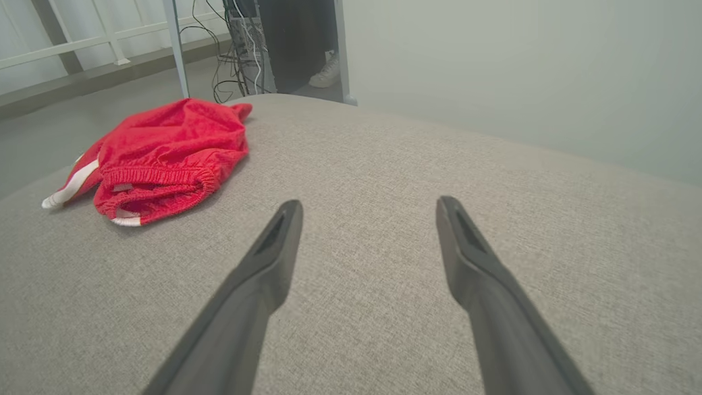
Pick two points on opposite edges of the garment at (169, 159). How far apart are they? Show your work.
Physical size ~ 22.7 cm
Endpoints: (42, 200), (245, 136)
Apparent size = sqrt((245 - 42)**2 + (200 - 136)**2) = 213 px
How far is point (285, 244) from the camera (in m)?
0.090
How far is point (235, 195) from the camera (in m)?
0.327
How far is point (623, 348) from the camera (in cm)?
17.3
